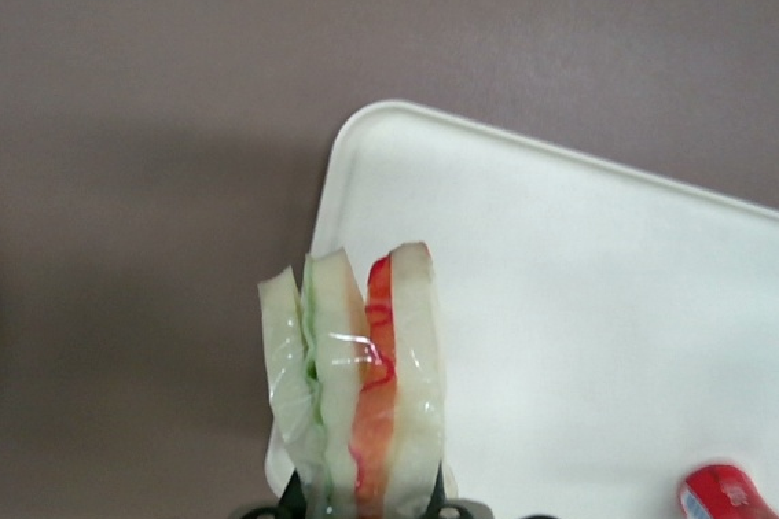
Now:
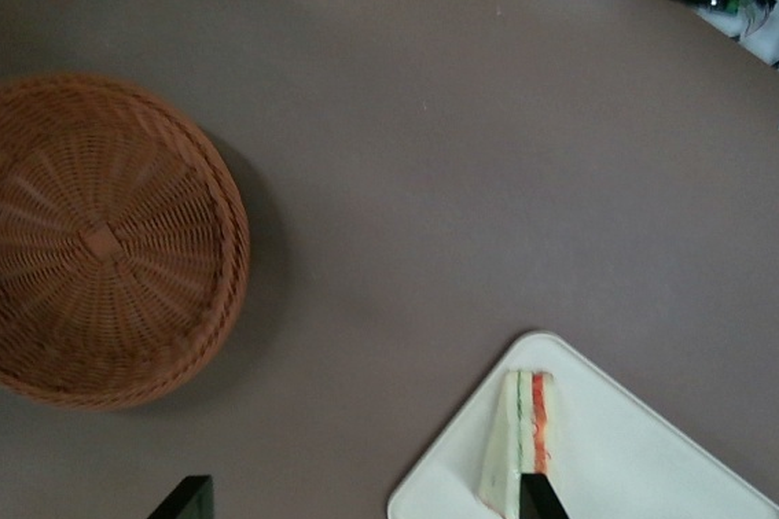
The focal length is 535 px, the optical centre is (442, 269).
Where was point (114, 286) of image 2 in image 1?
out of view
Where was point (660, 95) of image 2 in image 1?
out of view
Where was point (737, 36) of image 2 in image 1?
out of view
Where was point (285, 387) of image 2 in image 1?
[28, 354]
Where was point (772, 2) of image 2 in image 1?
out of view
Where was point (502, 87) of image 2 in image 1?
out of view
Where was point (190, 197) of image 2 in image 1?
out of view
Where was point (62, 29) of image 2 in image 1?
out of view
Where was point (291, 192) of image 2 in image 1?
out of view
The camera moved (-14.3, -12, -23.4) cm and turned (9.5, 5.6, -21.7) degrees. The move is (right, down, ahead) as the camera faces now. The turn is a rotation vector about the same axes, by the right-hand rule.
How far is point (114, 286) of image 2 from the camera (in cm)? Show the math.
In image 1: out of view, so can't triangulate
Estimated depth ≈ 49.9 cm
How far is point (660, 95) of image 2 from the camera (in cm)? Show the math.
In image 1: out of view, so can't triangulate
Estimated depth ≈ 52.0 cm
